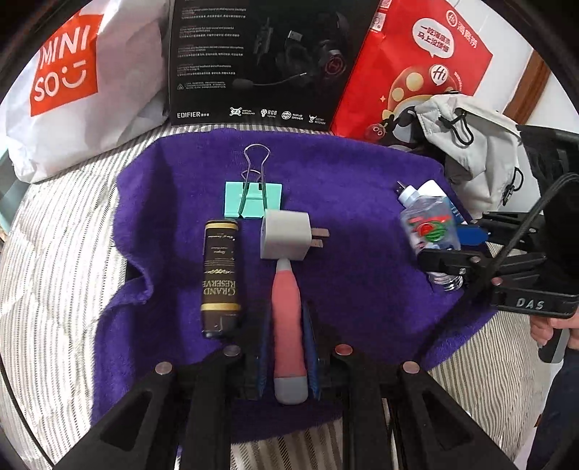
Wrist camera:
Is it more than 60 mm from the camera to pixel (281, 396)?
yes
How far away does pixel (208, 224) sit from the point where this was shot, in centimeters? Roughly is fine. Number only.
14
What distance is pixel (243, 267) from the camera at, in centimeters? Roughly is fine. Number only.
14
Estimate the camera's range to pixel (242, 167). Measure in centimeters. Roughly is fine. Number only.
18
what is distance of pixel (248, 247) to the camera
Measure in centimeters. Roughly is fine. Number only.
15
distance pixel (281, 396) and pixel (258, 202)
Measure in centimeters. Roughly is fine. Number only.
13
